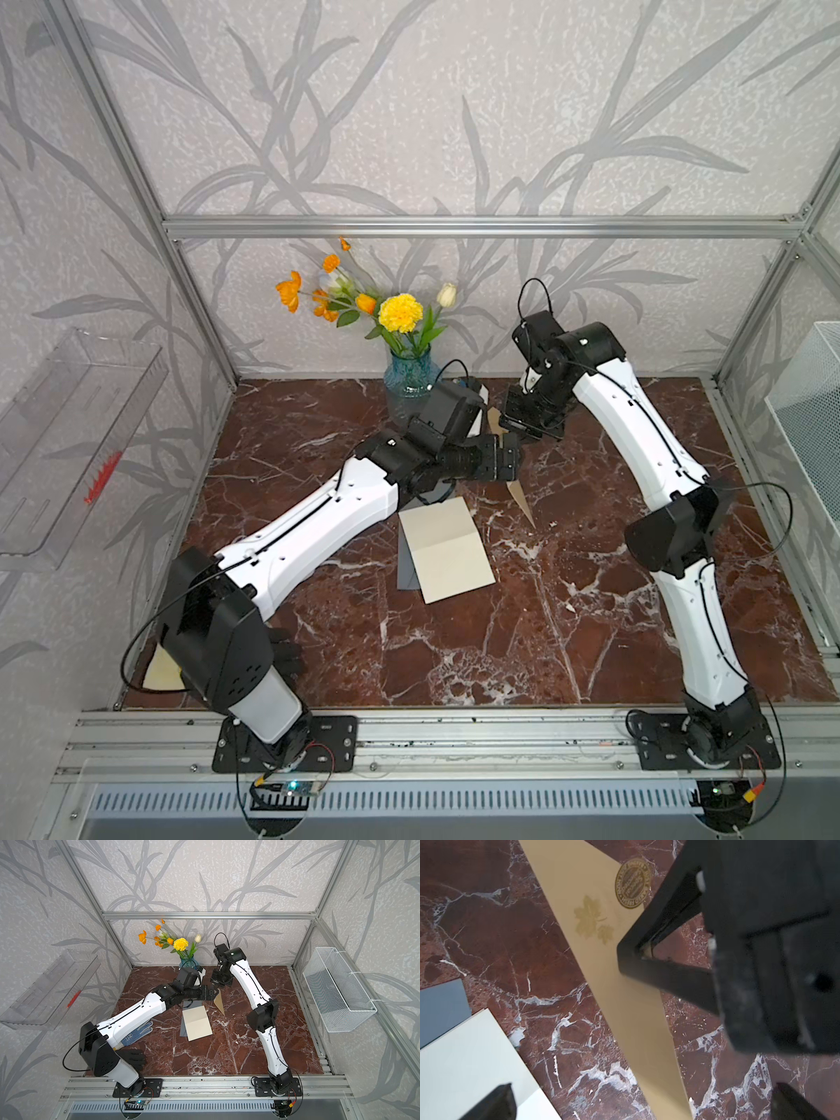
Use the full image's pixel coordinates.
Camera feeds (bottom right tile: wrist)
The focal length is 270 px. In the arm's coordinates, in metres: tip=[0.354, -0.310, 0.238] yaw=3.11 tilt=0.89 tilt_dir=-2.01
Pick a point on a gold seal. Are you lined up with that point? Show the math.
Gold seal: pixel (634, 883)
Going straight down, the gripper lands at: (549, 1060)
Gap right in the picture ≈ 0.007 m
Gap up in the picture ≈ 0.095 m
Picture right, in the arm's axes = (cos(yaw), sin(yaw)) = (cos(3.11), sin(3.11)) = (-1.000, 0.032)
Picture up, in the arm's axes = (-sin(yaw), cos(yaw)) = (-0.032, -1.000)
Move = gap right × picture right + gap up × picture up = 0.007 × (-1.000, 0.032) + 0.095 × (-0.032, -1.000) = (-0.010, -0.095) m
Target = tip + move = (0.354, -0.310) + (-0.010, -0.095) = (0.344, -0.405) m
Length of the move = √((-0.010)² + (-0.095)²) = 0.096 m
Lined up (within 0.02 m)? 0.096 ≥ 0.02, so no
